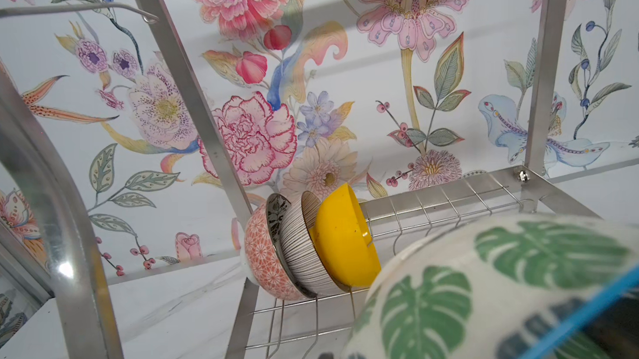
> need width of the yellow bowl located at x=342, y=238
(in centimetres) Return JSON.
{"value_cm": 5.3}
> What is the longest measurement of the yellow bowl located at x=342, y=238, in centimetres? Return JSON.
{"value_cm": 8.9}
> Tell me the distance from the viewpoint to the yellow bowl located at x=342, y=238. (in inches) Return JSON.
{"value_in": 10.9}
